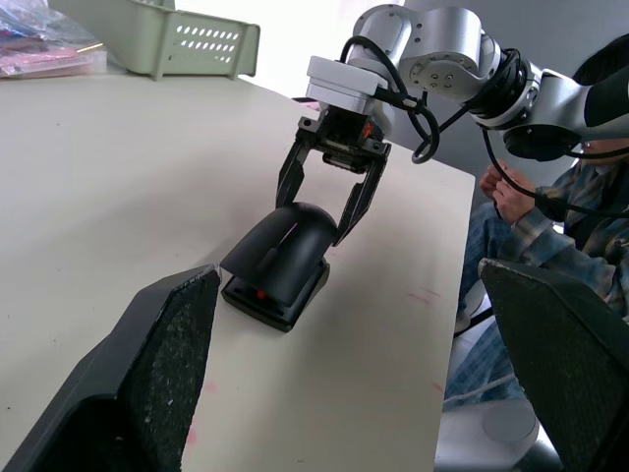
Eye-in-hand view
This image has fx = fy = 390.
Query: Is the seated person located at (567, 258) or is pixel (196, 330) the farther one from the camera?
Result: The seated person located at (567, 258)
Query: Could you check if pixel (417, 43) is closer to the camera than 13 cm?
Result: No
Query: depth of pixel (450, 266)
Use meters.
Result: About 0.412 m
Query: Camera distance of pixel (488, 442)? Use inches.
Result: About 16.3 in
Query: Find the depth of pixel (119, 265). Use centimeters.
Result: About 26.5 cm
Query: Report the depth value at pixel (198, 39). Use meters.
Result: About 0.692 m
